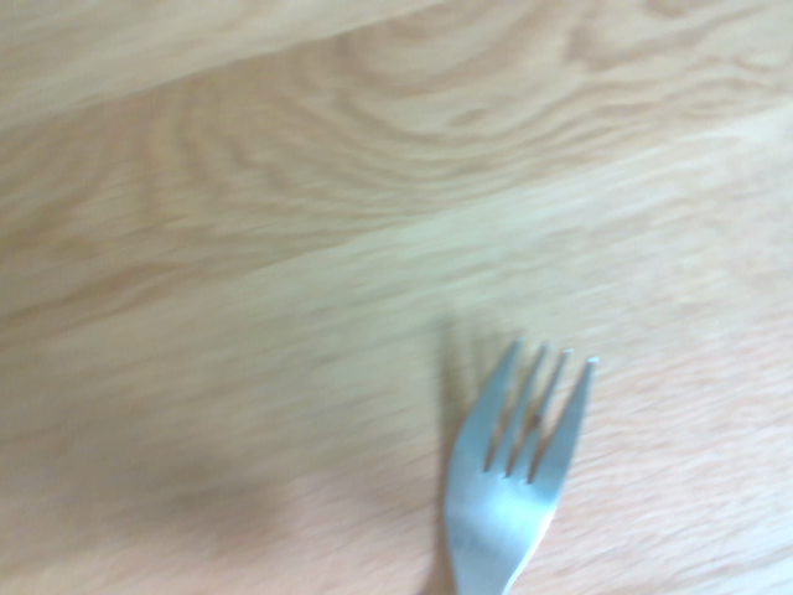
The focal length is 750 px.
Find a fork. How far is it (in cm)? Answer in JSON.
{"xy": [499, 505], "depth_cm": 18.0}
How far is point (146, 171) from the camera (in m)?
0.184
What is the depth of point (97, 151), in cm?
18.4
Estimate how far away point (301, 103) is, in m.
0.188
